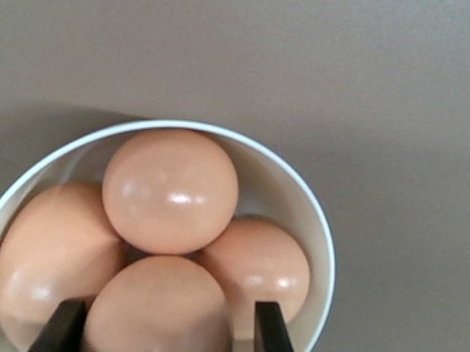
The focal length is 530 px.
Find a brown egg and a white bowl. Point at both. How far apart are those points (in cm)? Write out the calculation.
Brown egg: pixel (157, 331), depth ≈ 13.6 cm
White bowl: pixel (275, 195), depth ≈ 18.6 cm
Difference across the image ≈ 4.7 cm
Depth difference = 18.6 - 13.6 = 5.0 cm
Straight-line distance = √(difference across the image² + depth difference²) = √(4.7² + 5.0²) = 6.9 cm
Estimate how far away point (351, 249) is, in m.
0.233
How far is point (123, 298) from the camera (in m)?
0.143
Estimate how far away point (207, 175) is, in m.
0.162
